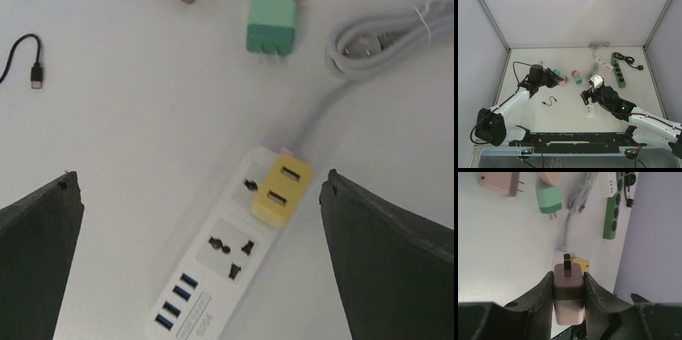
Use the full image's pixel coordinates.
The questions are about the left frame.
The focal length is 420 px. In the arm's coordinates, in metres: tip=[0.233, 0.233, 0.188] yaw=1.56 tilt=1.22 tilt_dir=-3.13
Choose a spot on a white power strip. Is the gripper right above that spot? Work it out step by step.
White power strip: at (219, 272)
Going straight down, the gripper lands at: (214, 227)
Error right in the picture ≈ 0.003 m
Error up in the picture ≈ -0.030 m
Picture right, in the arm's axes = (cos(yaw), sin(yaw)) = (cos(1.56), sin(1.56)) = (0.011, 1.000)
Picture up, in the arm's axes = (-sin(yaw), cos(yaw)) = (-1.000, 0.011)
Move = error right * picture right + error up * picture up = 0.003 * (0.011, 1.000) + (-0.030) * (-1.000, 0.011) = (0.030, 0.003) m
New position = tip + move = (0.233, 0.233) + (0.030, 0.003) = (0.263, 0.236) m
Length of the move = sqrt(0.030^2 + 0.003^2) = 0.030 m
Lined up (within 0.02 m)? 0.030 >= 0.02, so no
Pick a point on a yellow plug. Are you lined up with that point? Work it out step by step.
Yellow plug: at (280, 187)
Going straight down, the gripper lands at: (214, 227)
Error right in the picture ≈ 0.043 m
Error up in the picture ≈ 0.019 m
Picture right, in the arm's axes = (cos(yaw), sin(yaw)) = (cos(1.56), sin(1.56)) = (0.011, 1.000)
Picture up, in the arm's axes = (-sin(yaw), cos(yaw)) = (-1.000, 0.011)
Move = error right * picture right + error up * picture up = 0.043 * (0.011, 1.000) + 0.019 * (-1.000, 0.011) = (-0.019, 0.043) m
New position = tip + move = (0.233, 0.233) + (-0.019, 0.043) = (0.214, 0.276) m
Length of the move = sqrt((-0.019)^2 + 0.043^2) = 0.047 m
Lined up (within 0.02 m)? 0.047 >= 0.02, so no
